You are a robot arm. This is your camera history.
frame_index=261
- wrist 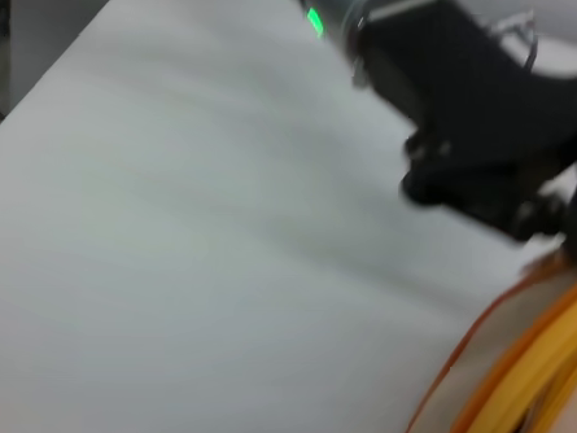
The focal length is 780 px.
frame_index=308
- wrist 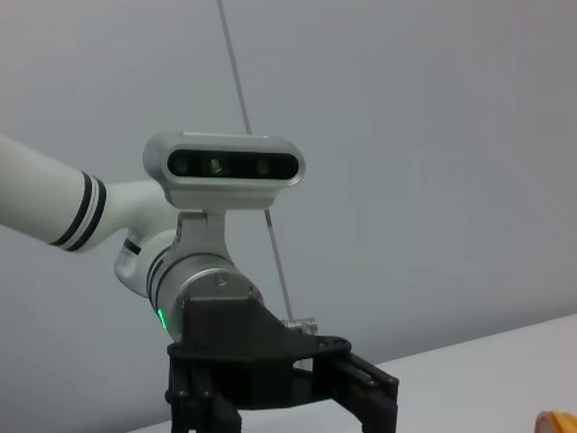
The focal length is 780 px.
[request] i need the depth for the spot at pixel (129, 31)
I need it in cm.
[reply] 84.0 cm.
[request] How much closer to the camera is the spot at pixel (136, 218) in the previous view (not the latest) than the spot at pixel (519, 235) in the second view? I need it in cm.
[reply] 48.6 cm.
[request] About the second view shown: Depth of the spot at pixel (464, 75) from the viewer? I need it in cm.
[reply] 89.2 cm.
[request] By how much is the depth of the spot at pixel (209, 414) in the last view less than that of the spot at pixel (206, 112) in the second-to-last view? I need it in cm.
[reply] 12.2 cm.
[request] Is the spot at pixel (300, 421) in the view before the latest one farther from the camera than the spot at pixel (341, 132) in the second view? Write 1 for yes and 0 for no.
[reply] 0
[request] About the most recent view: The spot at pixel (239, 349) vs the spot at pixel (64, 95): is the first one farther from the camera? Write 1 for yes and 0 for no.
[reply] 0
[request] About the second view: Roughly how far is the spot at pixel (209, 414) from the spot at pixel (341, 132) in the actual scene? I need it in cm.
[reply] 53.1 cm.
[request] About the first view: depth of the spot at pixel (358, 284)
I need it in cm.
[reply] 43.3 cm.
